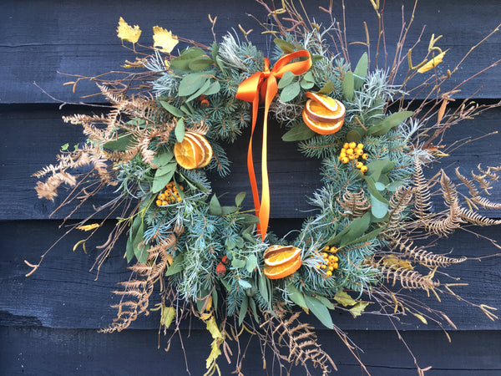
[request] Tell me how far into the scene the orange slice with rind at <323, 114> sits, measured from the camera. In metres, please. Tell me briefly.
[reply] Looking through the camera, the orange slice with rind at <323, 114> is about 0.675 m away.
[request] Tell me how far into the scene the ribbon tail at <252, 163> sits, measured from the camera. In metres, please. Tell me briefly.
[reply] Looking through the camera, the ribbon tail at <252, 163> is about 0.724 m away.
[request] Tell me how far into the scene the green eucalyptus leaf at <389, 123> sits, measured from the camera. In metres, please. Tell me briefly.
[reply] Looking through the camera, the green eucalyptus leaf at <389, 123> is about 0.687 m away.
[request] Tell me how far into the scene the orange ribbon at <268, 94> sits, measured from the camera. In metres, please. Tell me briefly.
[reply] Looking through the camera, the orange ribbon at <268, 94> is about 0.687 m away.
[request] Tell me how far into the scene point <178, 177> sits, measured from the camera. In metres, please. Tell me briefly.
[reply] Looking through the camera, point <178, 177> is about 0.727 m away.
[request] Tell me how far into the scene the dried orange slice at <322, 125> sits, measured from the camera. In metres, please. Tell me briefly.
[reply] Looking through the camera, the dried orange slice at <322, 125> is about 0.677 m away.
